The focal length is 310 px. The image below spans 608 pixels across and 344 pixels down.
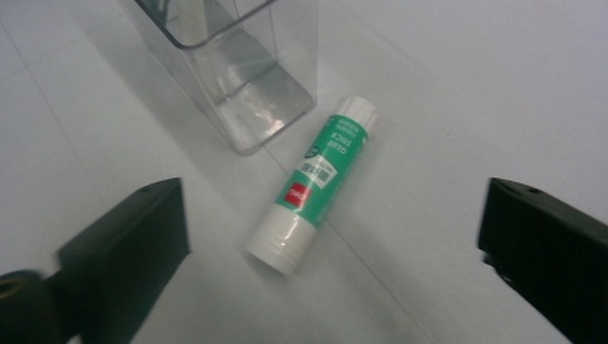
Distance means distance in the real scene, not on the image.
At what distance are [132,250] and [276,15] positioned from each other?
0.300 ft

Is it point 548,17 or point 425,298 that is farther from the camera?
point 548,17

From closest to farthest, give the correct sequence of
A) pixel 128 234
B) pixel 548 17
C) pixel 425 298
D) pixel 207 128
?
pixel 128 234 < pixel 425 298 < pixel 207 128 < pixel 548 17

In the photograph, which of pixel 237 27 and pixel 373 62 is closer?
pixel 237 27

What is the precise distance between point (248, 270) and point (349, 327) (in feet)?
0.184

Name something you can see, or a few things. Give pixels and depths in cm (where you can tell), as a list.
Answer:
- clear organizer (244, 92)
- glue stick (313, 184): 14.7 cm

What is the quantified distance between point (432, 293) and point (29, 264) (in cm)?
21.0

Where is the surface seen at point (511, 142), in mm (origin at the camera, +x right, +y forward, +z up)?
(120, 178, 17)

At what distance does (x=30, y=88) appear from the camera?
210mm

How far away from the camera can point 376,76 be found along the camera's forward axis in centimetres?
20.0

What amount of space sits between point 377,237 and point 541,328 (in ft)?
0.273

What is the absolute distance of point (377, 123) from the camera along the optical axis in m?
0.187

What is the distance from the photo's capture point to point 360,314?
14.9 cm

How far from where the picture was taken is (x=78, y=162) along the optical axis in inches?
7.36

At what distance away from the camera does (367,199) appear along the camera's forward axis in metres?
0.169

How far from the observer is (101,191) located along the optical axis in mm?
179

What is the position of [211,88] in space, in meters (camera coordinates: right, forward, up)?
(-0.036, 0.123, 0.033)

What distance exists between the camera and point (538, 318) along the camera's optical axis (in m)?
0.145
